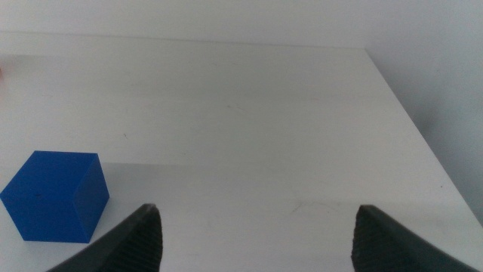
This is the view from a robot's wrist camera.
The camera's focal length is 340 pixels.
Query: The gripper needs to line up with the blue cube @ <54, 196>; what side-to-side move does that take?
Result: 5.4 in to the left
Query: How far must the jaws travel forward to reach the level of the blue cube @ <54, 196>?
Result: roughly 4.3 in
